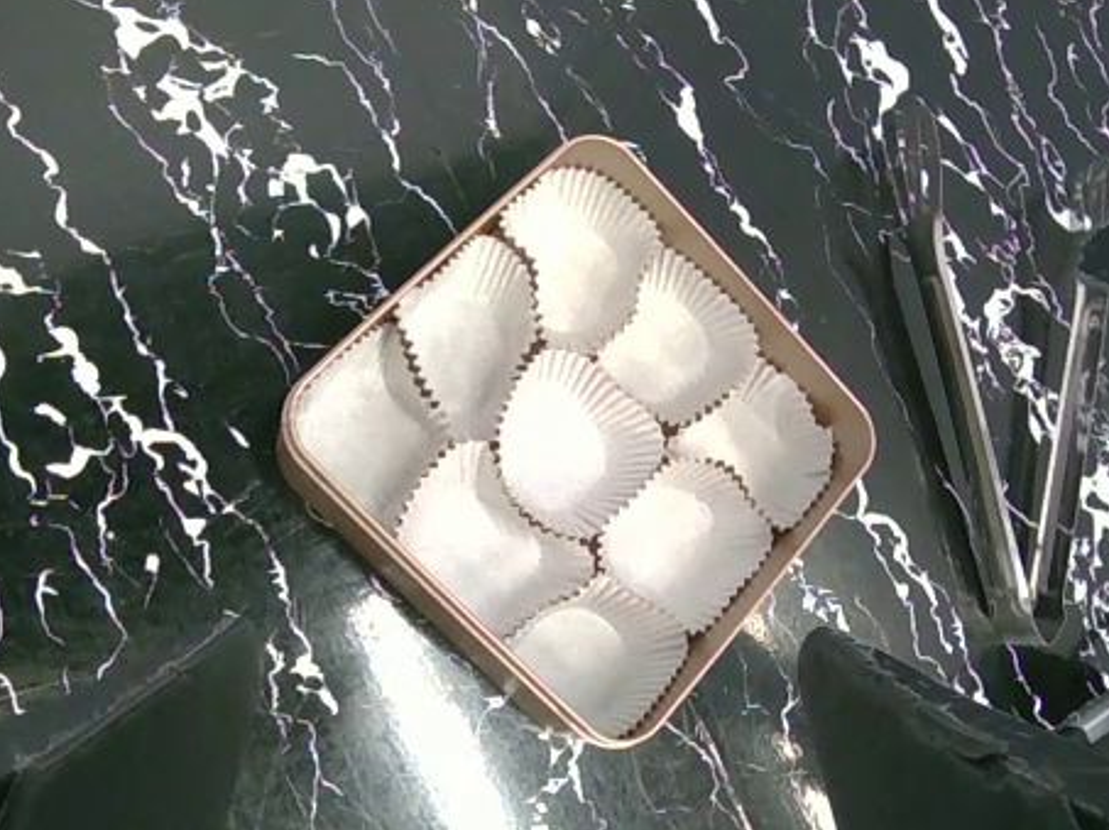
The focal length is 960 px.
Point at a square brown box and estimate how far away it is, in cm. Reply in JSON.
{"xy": [596, 153], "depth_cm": 39.5}
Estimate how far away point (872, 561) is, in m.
0.46
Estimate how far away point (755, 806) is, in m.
0.43
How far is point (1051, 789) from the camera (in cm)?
8.4
